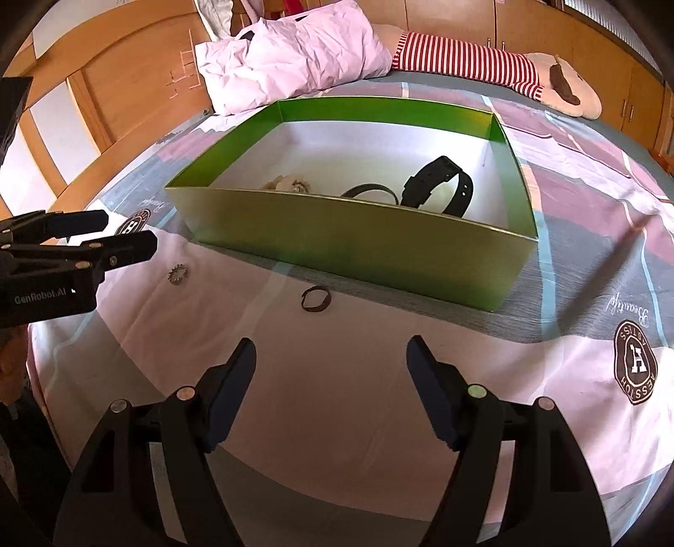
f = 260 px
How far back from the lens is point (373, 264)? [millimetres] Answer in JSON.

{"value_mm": 163}

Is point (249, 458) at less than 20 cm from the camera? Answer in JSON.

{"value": true}

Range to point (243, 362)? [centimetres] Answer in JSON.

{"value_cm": 9.5}

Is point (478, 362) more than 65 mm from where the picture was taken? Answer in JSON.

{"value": true}

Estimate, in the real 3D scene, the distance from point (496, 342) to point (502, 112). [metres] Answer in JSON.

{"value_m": 0.519}

